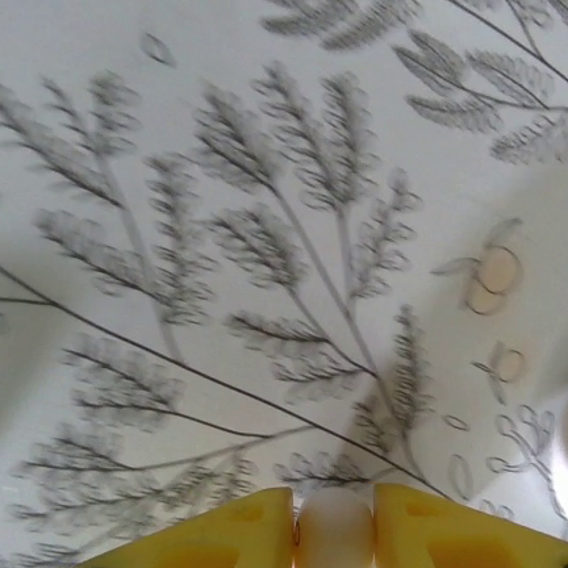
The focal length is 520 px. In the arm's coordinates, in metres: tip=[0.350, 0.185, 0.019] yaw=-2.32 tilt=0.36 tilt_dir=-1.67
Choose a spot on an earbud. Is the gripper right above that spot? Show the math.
Earbud: pixel (334, 542)
Where the gripper would land: (333, 510)
Offset right in the image ~ -0.001 m
Offset up in the image ~ -0.004 m
Image right, in the arm's axes = (cos(yaw), sin(yaw)) = (cos(-2.32), sin(-2.32)) = (-0.681, -0.732)
Image up, in the arm's axes = (-sin(yaw), cos(yaw)) = (0.732, -0.681)
Move = offset right * image right + offset up * image up = -0.001 * (-0.681, -0.732) + (-0.004) * (0.732, -0.681) = (-0.002, 0.003) m
New position = tip + move = (0.350, 0.185) + (-0.002, 0.003) = (0.348, 0.188) m
Length of the move = sqrt((-0.002)**2 + 0.003**2) = 0.004 m
Lined up (within 0.02 m)? 0.004 < 0.02, so yes
